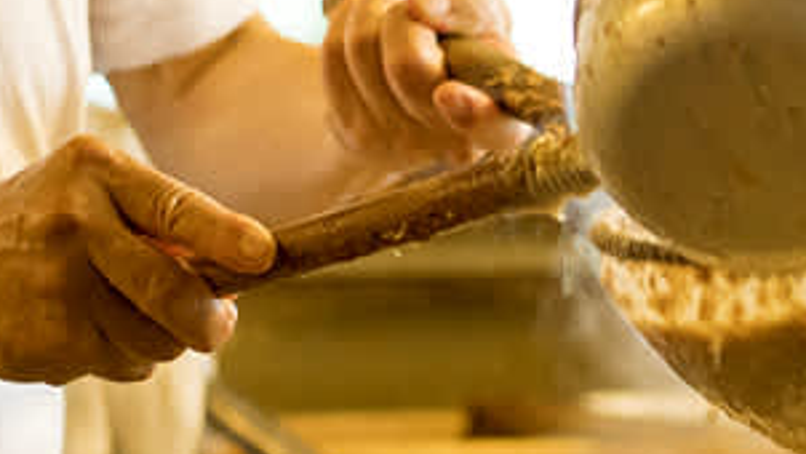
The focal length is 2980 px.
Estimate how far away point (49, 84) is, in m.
1.443
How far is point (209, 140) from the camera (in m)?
1.617
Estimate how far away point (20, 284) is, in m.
1.204
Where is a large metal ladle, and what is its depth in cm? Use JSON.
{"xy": [716, 86], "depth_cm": 101.3}
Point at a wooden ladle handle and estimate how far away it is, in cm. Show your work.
Position in the image: (439, 190)
Opposite edges: (220, 292), (561, 105)
Apparent size = sqrt((561 - 220)^2 + (292 - 105)^2) = 389 px
Physical size ≈ 15.2 cm
Distance = focal length * physical size / apparent size = 2980 * 15.2 / 389 = 116.4 cm
